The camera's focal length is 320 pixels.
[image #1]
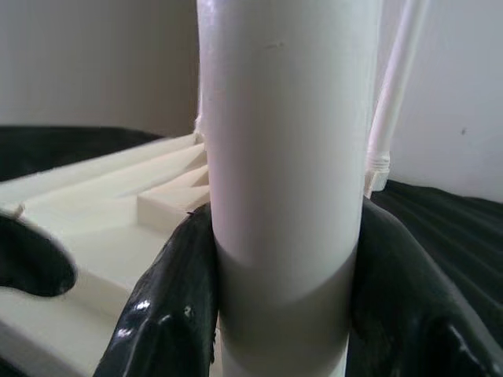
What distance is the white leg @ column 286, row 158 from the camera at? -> 6.0 centimeters
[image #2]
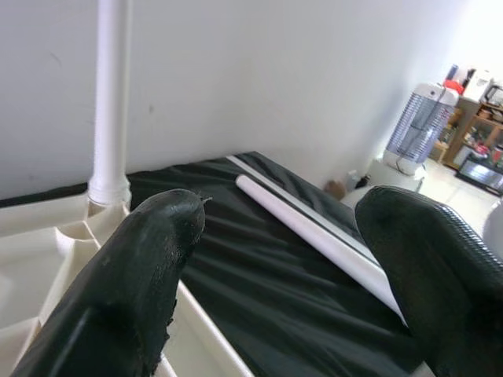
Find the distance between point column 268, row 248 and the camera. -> 51.6 centimeters
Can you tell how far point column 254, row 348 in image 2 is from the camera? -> 35.3 centimeters
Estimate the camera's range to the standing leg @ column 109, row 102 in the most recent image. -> 33.8 centimeters
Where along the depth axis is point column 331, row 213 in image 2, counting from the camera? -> 66.0 centimeters
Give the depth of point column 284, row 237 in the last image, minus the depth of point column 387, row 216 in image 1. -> 47.6 centimeters
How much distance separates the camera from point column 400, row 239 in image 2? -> 7.9 centimeters
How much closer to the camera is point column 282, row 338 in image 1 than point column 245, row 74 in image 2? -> 69.1 centimeters
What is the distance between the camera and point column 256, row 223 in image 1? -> 6.4 centimeters
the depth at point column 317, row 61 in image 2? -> 87.6 centimeters
